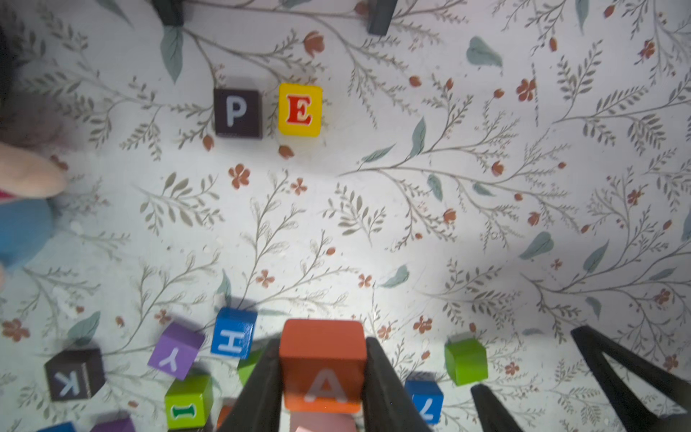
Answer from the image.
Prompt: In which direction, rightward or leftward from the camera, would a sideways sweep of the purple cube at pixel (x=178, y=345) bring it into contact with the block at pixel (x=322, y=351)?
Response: Rightward.

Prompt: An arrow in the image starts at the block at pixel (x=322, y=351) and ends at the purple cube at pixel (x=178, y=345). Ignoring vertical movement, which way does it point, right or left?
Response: Left.

